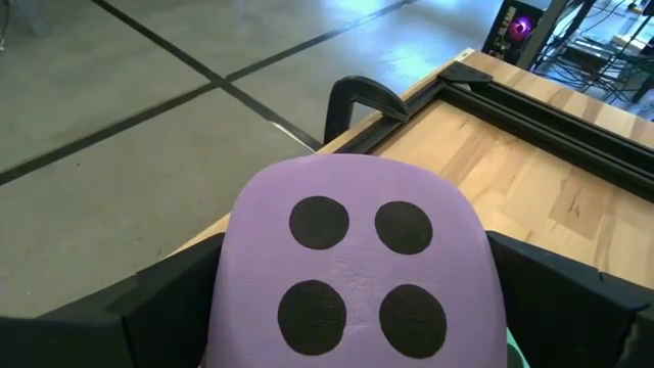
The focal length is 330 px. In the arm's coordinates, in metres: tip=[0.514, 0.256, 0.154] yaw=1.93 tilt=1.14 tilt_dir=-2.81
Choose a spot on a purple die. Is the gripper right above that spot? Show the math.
Purple die: at (358, 282)
Going straight down, the gripper lands at: (359, 244)
Offset right in the image: about -0.004 m
Offset up in the image: about -0.021 m
Image right, in the arm's axes = (cos(yaw), sin(yaw)) = (cos(1.93), sin(1.93)) = (-0.352, 0.936)
Image up, in the arm's axes = (-sin(yaw), cos(yaw)) = (-0.936, -0.352)
Move = offset right * image right + offset up * image up = -0.004 * (-0.352, 0.936) + (-0.021) * (-0.936, -0.352) = (0.021, 0.004) m
Goal = tip + move = (0.514, 0.256) + (0.021, 0.004) = (0.535, 0.260) m
Distance to move = sqrt(0.021^2 + 0.004^2) = 0.021 m
Lined up (within 0.02 m)? 0.021 >= 0.02, so no
